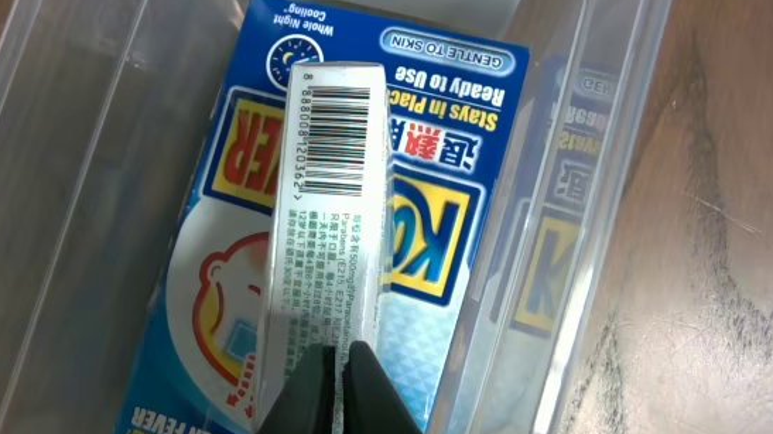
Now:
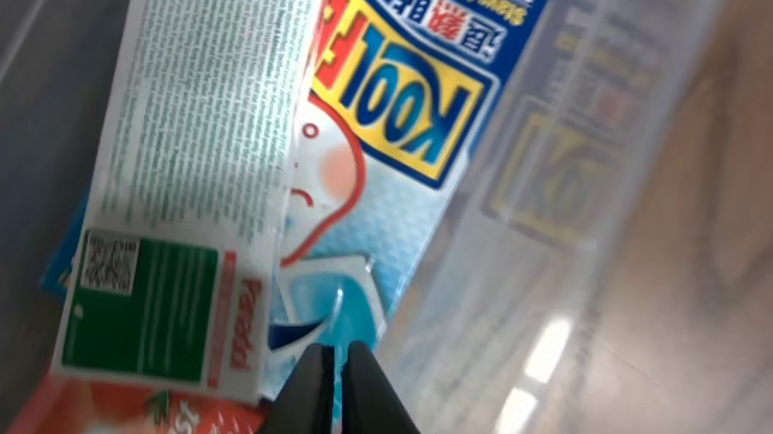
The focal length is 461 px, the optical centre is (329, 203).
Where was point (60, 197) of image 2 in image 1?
[119, 358]
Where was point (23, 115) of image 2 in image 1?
[78, 291]
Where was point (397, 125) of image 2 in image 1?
[394, 251]
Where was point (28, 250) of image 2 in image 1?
[101, 411]
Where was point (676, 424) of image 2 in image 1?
out of view
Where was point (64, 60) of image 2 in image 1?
[102, 237]
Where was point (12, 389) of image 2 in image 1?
out of view
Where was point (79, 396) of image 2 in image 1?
out of view
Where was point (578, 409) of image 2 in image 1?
out of view
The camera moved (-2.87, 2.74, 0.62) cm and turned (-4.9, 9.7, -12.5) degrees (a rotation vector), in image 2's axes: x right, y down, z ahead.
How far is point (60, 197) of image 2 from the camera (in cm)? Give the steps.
Match in image 1: (119, 358)
Lens distortion: small
Without the rotation = (119, 358) rotated by (4.9, -9.7, 12.5) degrees = (-6, 268)
Shift in y = 268 − 197 = 71 px
Pixels from centre = 268 − 203 = 65 px
Depth = (focal length × move down − pixels from centre × move ahead) / shift = (461 × 2.74 − 65 × 0.62) / 71 = (1263.14 − 40.3) / 71 = 1222.84 / 71 = 17.2 cm
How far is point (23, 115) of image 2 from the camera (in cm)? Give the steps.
Match in image 1: (78, 291)
Lens distortion: small
Without the rotation = (78, 291) rotated by (4.9, -9.7, 12.5) degrees = (-42, 188)
Shift in y = 188 − 115 = 73 px
Pixels from centre = 188 − 203 = -15 px
Depth = (focal length × move down − pixels from centre × move ahead) / shift = (461 × 2.74 − (-15) × 0.62) / 73 = (1263.14 − (-9.3)) / 73 = 1272.44 / 73 = 17.4 cm
